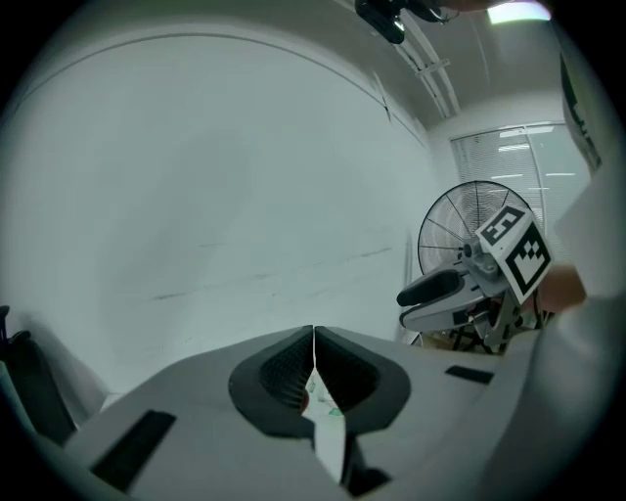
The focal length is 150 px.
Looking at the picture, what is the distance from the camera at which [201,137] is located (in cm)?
29.2

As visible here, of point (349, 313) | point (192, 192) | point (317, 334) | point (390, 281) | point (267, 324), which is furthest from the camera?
point (390, 281)

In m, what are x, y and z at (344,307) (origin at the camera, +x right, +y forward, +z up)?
(0.137, 0.604, -0.242)

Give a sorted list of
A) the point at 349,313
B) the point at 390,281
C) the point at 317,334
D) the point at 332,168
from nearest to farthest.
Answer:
the point at 317,334, the point at 332,168, the point at 349,313, the point at 390,281

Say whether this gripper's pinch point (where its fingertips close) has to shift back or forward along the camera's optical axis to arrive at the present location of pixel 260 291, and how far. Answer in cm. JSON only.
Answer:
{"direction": "forward", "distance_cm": 30.3}

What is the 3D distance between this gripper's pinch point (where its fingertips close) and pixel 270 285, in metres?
0.351

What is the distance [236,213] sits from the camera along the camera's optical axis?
0.370 meters

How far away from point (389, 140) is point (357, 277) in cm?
96.9

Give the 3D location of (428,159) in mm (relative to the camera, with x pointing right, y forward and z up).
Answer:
(1431, 1372, 1131)

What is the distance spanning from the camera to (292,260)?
469 mm

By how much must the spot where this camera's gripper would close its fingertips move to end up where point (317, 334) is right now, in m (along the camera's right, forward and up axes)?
(-0.005, -0.010, -0.008)

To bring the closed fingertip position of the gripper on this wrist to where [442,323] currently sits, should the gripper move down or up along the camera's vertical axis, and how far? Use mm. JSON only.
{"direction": "down", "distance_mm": 24}

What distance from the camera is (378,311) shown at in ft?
2.455

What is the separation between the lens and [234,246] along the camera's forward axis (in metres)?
0.370

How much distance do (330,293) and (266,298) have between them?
24.6cm

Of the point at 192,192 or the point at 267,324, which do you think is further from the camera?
the point at 267,324

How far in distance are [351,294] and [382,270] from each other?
0.259 metres

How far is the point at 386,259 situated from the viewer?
77.1cm

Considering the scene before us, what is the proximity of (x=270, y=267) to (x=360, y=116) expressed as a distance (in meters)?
0.939

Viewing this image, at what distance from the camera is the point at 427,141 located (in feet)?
4.802

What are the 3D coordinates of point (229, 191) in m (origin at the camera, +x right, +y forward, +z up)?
(-0.227, 0.355, 0.164)

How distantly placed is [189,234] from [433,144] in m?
2.825

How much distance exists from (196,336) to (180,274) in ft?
0.578

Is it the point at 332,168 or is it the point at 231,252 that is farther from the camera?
the point at 332,168

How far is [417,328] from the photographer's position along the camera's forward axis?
0.452ft

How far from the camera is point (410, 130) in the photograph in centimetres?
108.7

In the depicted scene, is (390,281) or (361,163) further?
(390,281)
